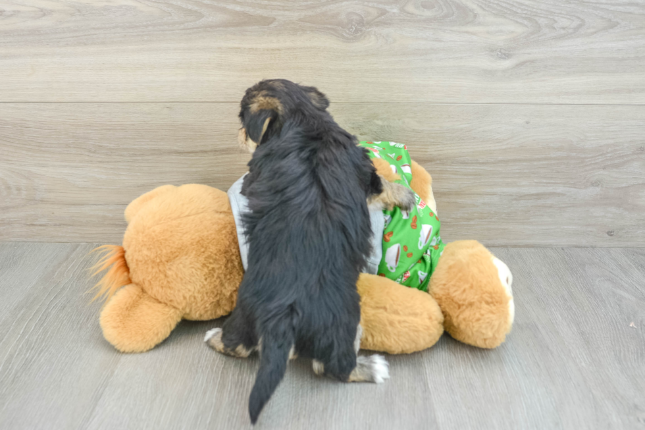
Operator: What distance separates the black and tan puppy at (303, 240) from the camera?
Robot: 50.0 centimeters.
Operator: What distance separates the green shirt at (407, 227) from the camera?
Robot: 57.8 centimeters.
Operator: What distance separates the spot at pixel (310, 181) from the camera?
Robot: 51.3 centimeters.
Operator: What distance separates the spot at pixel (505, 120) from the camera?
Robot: 68.4 centimeters.
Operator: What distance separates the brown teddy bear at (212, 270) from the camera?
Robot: 57.6 centimeters.
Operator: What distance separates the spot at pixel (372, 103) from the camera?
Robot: 67.4 centimeters.
